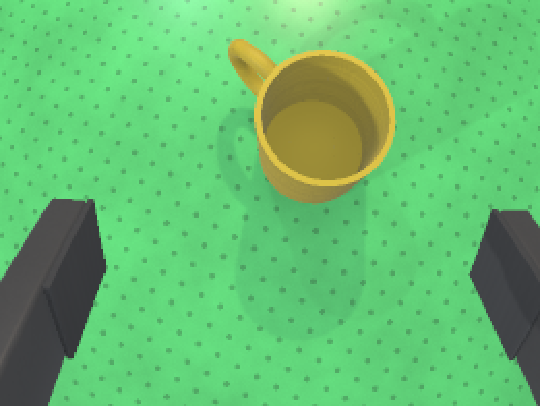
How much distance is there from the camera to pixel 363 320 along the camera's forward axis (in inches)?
11.28

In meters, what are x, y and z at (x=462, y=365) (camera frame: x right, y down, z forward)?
(0.125, 0.107, 0.283)

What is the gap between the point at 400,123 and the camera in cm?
29.9

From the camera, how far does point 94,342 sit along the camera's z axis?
0.28 meters

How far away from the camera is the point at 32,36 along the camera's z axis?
307mm

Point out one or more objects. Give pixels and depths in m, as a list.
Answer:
- mug (315,119): 0.295 m

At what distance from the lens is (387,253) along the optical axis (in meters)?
0.29

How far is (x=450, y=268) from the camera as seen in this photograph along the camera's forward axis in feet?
0.95

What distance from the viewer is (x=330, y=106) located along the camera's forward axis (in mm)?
296

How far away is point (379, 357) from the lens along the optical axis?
0.28 m
